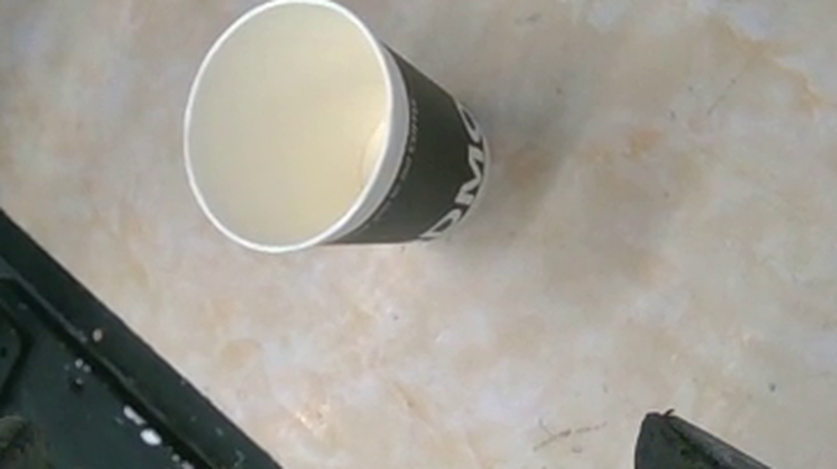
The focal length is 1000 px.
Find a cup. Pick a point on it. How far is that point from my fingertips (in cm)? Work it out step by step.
Where the fingertips would meet: at (339, 436), depth ≈ 14.9 cm
Cup: at (334, 152), depth ≈ 42.9 cm
Ahead = object depth − fingertip depth = 42.9 − 14.9 = 28.0 cm
Right of the fingertips ≈ -1.0 cm
Down from the fingertips ≈ -8.3 cm
Straight-line distance = √(ahead² + right² + down²) = √(28.0² + (-1.0)² + (-8.3)²) = 29.2 cm
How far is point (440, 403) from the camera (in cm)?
42.9
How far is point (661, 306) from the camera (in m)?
0.383
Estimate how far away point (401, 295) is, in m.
0.441
